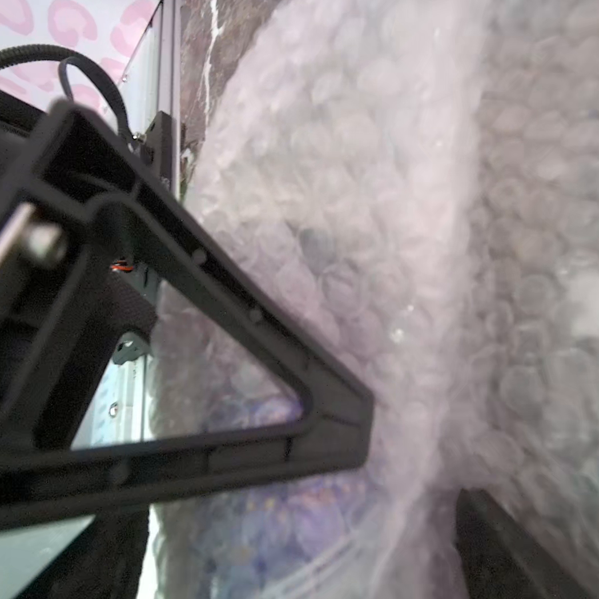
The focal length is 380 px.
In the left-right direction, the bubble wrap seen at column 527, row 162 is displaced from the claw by 63 mm right.
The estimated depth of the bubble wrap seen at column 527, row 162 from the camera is 109 mm.
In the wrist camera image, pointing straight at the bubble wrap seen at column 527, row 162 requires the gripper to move up.
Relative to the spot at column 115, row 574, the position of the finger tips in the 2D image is higher.
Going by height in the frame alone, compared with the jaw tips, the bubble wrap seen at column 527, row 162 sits higher.
